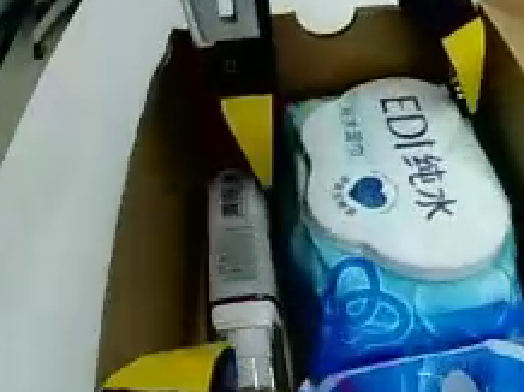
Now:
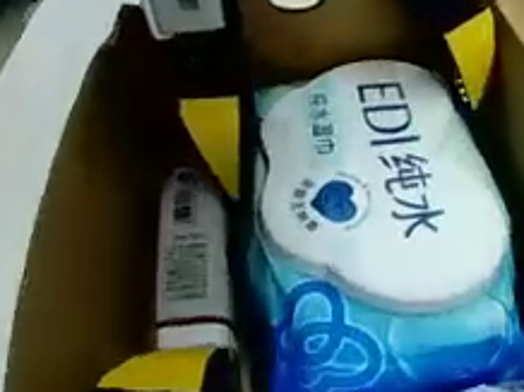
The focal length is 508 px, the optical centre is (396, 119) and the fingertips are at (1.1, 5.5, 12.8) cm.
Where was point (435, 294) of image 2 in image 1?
[452, 265]
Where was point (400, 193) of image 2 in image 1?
[421, 186]
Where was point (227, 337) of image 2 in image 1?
[272, 313]
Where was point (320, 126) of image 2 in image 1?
[352, 133]
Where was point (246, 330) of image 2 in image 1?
[290, 305]
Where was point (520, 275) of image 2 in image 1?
[521, 252]
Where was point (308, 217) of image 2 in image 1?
[347, 205]
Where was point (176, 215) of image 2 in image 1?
[224, 210]
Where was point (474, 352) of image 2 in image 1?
[485, 313]
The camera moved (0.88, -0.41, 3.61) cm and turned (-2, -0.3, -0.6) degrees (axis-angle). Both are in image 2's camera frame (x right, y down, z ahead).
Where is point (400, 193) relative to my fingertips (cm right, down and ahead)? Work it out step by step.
Same point in image 1: (421, 186)
Lens distortion: small
Without the rotation = (421, 186) rotated by (2, 0.3, 0.6) degrees = (423, 168)
Parallax in y = 168 − 193 = -25 px
Pixels from centre = 168 − 119 = 49 px
Depth = (focal length × move down − pixels from centre × move ahead) / parallax = (508 × (-0.41) − 49 × 3.61) / (-25) = (-208.28 − 176.89) / (-25) = -385.17 / (-25) = 15.4 cm
Right of the camera = (x − centre x) × depth / focal length = (400 − 396) × 15.4 / 508 = 0.1 cm
Down from the camera = (y − centre y) × depth / focal length = (193 − 119) × 15.4 / 508 = 2.2 cm
Offset = (right, down, depth) − fingertips = (0.1, 2.2, 15.4) − (1.1, 5.5, 12.8) = (-1.0, -3.3, 2.6) cm
Between the fingers? no
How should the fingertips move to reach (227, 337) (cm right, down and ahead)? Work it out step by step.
Same point in image 1: (272, 313)
Lens distortion: too large to triangulate
Estimated depth ≈ 15.4 cm
Right of the camera ≈ -5.7 cm
Down from the camera ≈ 7.4 cm
Offset = (right, down, depth) − fingertips = (-5.7, 7.4, 15.4) − (1.1, 5.5, 12.8) = (-6.8, 1.9, 2.6) cm
Between the fingers? no
